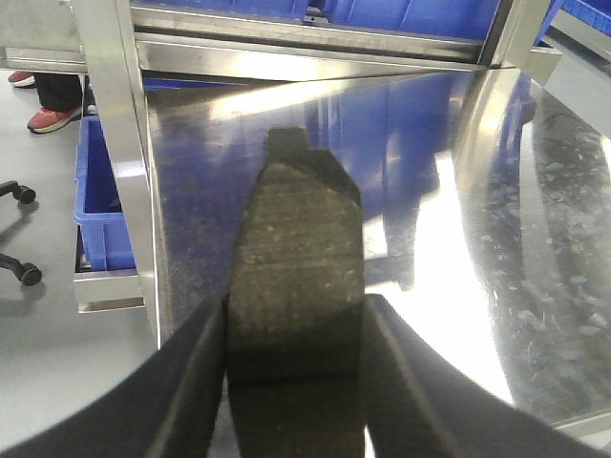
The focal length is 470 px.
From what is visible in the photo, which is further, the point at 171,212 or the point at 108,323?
the point at 108,323

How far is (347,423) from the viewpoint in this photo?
0.118 metres

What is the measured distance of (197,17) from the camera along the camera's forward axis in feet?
2.123

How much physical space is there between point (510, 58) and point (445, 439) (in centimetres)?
85.3

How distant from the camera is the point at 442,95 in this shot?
0.716 metres

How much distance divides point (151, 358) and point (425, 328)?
0.342m

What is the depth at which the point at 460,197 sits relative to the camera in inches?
20.91

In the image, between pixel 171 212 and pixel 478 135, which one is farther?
pixel 478 135

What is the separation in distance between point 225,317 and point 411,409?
0.054 m

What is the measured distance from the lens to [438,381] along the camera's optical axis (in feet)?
0.256

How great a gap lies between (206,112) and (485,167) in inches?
14.12

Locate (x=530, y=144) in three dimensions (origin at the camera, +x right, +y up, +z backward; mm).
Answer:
(311, 84, -630)

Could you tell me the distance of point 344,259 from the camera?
112 mm

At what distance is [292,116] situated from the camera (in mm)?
631

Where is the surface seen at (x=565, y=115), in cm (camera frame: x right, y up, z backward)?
(39.5, 13.4, -69.5)

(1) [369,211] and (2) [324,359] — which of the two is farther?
(1) [369,211]

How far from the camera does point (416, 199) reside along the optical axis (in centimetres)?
52.1

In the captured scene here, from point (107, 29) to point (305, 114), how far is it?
261 mm

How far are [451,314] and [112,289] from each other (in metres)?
0.742

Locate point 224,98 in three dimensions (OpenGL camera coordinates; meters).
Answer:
(-0.097, 0.150, -0.649)

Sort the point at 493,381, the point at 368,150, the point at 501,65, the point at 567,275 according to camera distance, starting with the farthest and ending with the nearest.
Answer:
the point at 501,65 → the point at 368,150 → the point at 567,275 → the point at 493,381

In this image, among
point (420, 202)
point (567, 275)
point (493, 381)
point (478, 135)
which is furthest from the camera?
point (478, 135)

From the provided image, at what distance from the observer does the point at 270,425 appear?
11.6 cm
